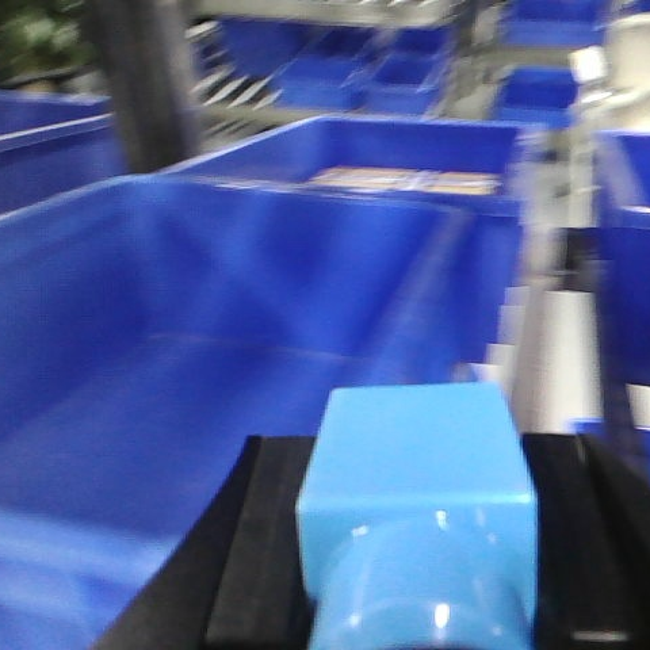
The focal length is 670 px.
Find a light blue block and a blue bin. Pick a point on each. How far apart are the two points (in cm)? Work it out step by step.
Light blue block: at (419, 504), depth ≈ 8.1 cm
Blue bin: at (171, 318), depth ≈ 62.8 cm
Gap in the image plane ≈ 23.2 cm
Depth gap = 62.8 − 8.1 = 54.7 cm
Total distance = √(gap in the image plane² + depth gap²) = √(23.2² + 54.7²) = 59.4 cm
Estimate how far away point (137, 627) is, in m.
0.072
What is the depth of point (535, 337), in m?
0.666
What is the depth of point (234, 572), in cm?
7.8
